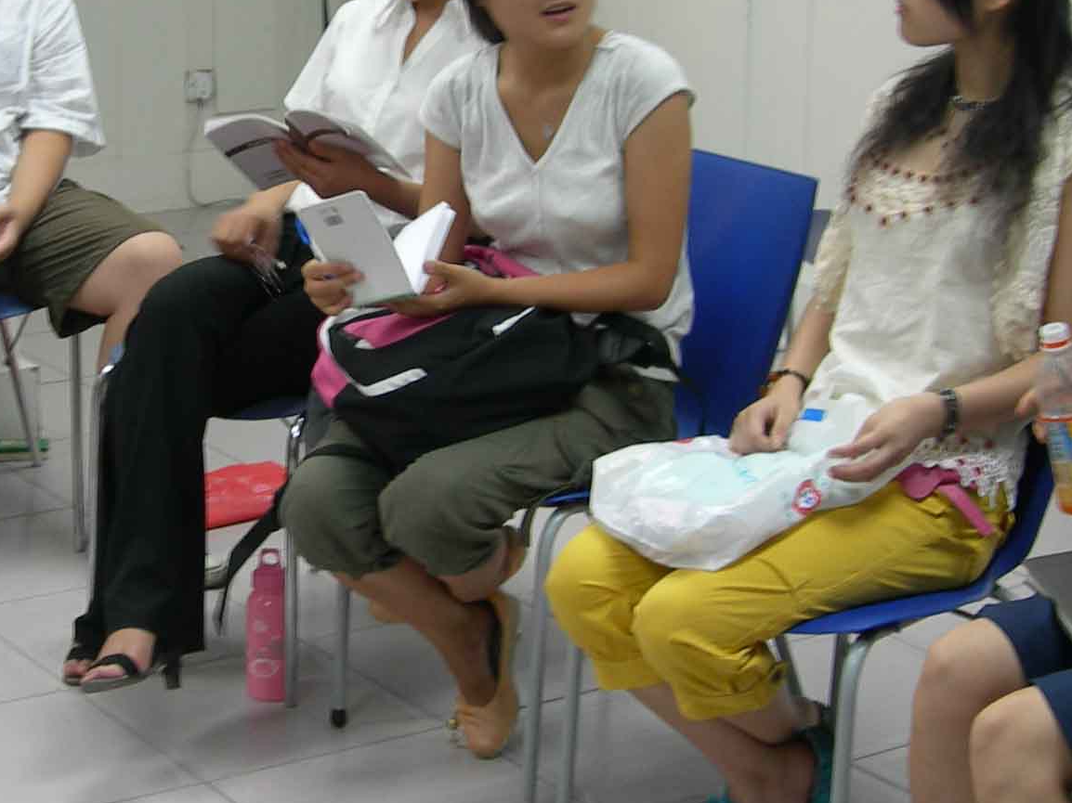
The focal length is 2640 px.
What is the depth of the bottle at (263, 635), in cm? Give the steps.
Edges: (265, 547), (267, 704)
Actual size ≈ 23.1 cm
Apparent size = √((267 - 265)² + (704 - 547)²) = 157 px
Distance from the camera = focal length × actual size / apparent size = 2640 × 23.1 / 157 = 388.4 cm
